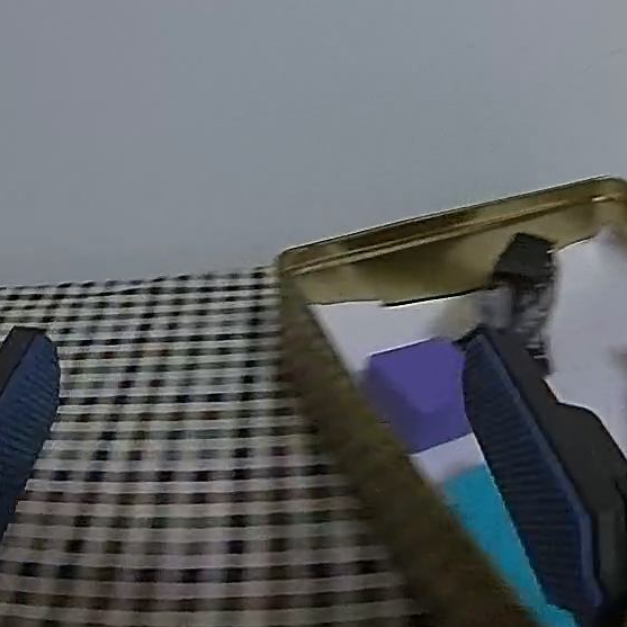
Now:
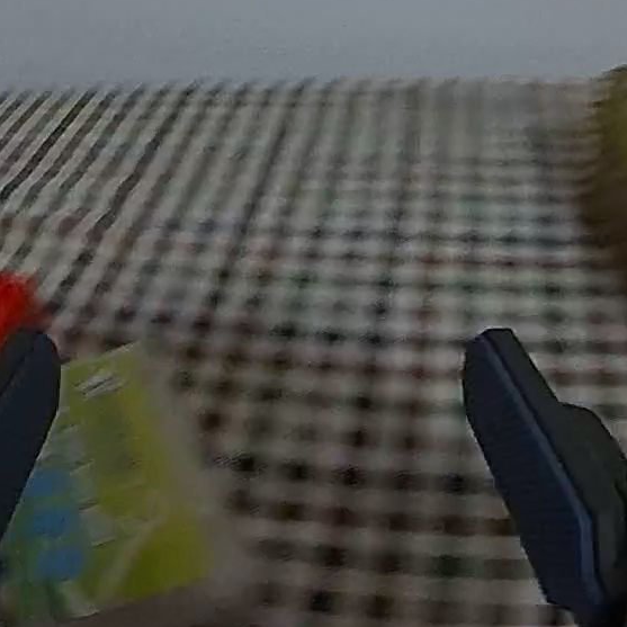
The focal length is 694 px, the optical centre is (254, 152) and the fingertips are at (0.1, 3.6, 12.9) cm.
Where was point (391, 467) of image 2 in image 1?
[101, 567]
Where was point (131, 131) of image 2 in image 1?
out of view
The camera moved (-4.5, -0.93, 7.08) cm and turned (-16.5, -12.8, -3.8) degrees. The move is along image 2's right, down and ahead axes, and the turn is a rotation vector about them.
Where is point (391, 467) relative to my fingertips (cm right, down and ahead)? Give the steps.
Match in image 1: (101, 567)
Lens distortion: too large to triangulate
Depth ~ 16.5 cm
Right of the camera ~ 3.6 cm
Down from the camera ~ 8.2 cm
From the fingertips = (right, down, depth) - fingertips = (3.6, 8.2, 16.5) - (0.1, 3.6, 12.9) = (3.5, 4.6, 3.6) cm
Between the fingers? no
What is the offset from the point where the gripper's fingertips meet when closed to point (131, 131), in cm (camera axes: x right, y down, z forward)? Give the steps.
Match in image 1: out of view, so can't triangulate
Depth ~ 32.0 cm
Right of the camera = (x - centre x) * depth / focal length = (131 - 254) * 32.0 / 694 = -5.7 cm
Down from the camera = (y - centre y) * depth / focal length = (131 - 152) * 32.0 / 694 = -1.0 cm
From the fingertips = (right, down, depth) - fingertips = (-5.7, -1.0, 32.0) - (0.1, 3.6, 12.9) = (-5.8, -4.6, 19.1) cm
Between the fingers? no
